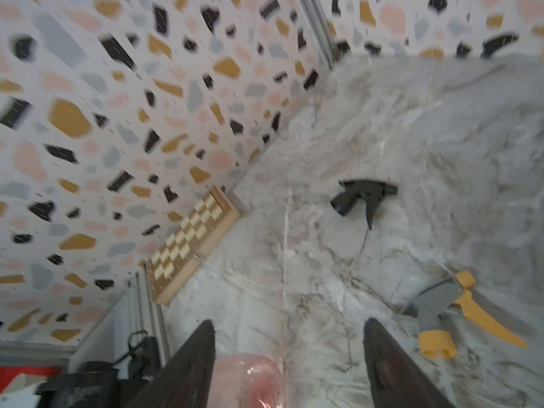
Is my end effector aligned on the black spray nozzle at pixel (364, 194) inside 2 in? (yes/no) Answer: no
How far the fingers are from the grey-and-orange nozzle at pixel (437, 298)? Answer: 21.9 cm
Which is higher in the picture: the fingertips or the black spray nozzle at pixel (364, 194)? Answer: the black spray nozzle at pixel (364, 194)
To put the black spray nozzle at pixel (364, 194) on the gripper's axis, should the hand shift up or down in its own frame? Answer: down
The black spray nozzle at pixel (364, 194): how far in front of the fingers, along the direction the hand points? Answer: 25.6 cm
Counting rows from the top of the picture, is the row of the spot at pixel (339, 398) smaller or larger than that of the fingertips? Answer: larger
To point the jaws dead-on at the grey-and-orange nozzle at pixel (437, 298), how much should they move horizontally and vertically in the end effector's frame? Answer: right 15.4 cm, down 10.8 cm
